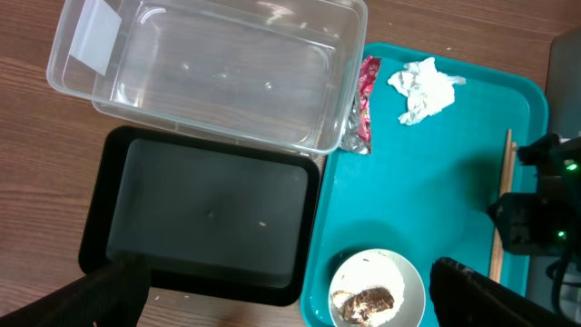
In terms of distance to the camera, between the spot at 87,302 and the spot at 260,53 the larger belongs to the spot at 260,53.
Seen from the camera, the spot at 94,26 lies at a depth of 34 cm.
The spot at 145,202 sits 39 cm from the camera.
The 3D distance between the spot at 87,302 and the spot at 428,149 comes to 44 cm.
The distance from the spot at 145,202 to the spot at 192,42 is 23 cm.
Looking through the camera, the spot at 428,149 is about 42 cm away.
